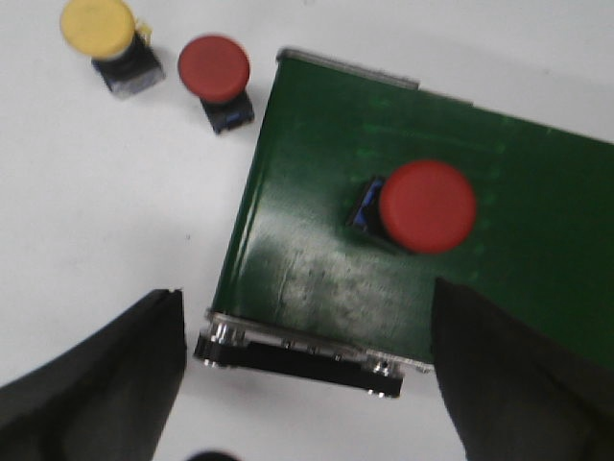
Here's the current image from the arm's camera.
<question>Depth check: which is nearer the camera, the yellow button at pixel (97, 26) or the red button at pixel (427, 199)?</question>
<answer>The red button.</answer>
<question>will need to grip the red button at pixel (427, 199), how wide is it
Answer in cm.</question>
<answer>4.1 cm.</answer>
